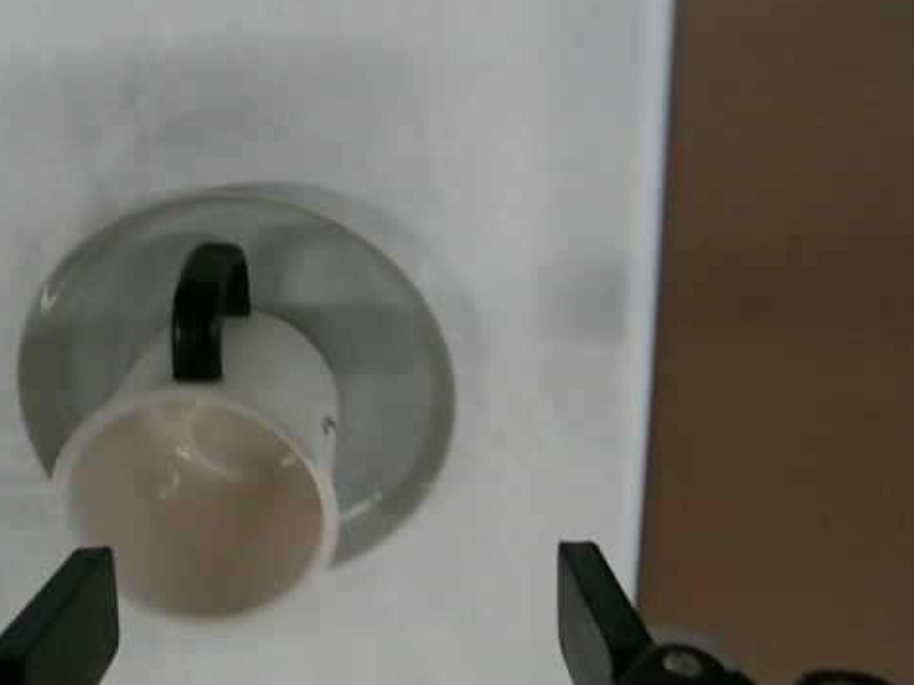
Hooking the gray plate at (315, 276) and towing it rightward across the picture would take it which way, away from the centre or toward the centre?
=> toward the centre
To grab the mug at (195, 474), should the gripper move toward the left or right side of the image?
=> left
